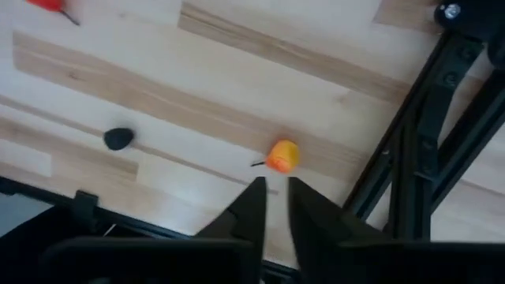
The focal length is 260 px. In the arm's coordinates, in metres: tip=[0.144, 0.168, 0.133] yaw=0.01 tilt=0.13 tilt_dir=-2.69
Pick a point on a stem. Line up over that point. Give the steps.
Stem: at (258, 163)
Spot straight below the gripper: (282, 99)
Gap right in the image ≈ -0.023 m
Gap up in the image ≈ -0.071 m
Image right, in the arm's axes = (cos(yaw), sin(yaw)) = (cos(0.01), sin(0.01)) = (1.000, 0.010)
Image up, in the arm's axes = (-sin(yaw), cos(yaw)) = (-0.010, 1.000)
Move = gap right * image right + gap up * image up = -0.023 * (1.000, 0.010) + (-0.071) * (-0.010, 1.000) = (-0.022, -0.071) m
Target = tip + move = (0.144, 0.168) + (-0.022, -0.071) = (0.122, 0.097) m
Distance to move = sqrt((-0.022)^2 + (-0.071)^2) = 0.074 m
Lined up before moving (within 0.02 m)? 0.074 >= 0.02, so no
